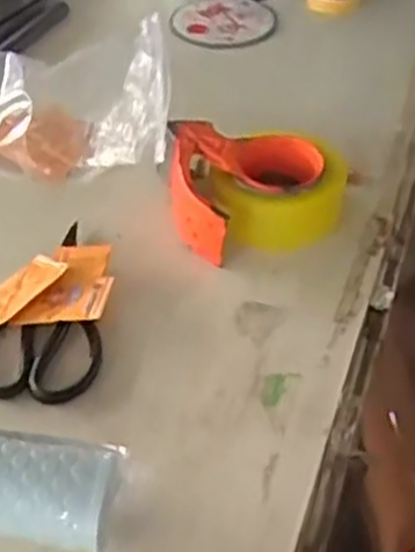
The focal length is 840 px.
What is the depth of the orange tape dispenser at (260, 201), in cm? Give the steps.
Opposite edges: (169, 181), (349, 181)
True size ~ 16.6 cm
Apparent size = 349 - 169 = 180 px
Distance = focal length * true size / apparent size = 840 * 16.6 / 180 = 77.5 cm
